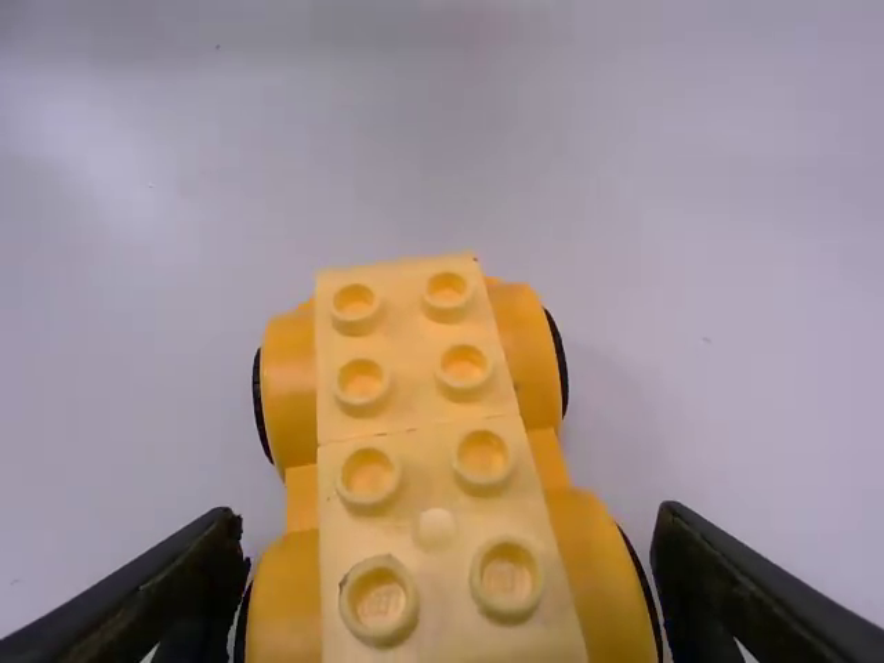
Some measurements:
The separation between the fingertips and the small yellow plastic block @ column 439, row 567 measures 1.0 inches.
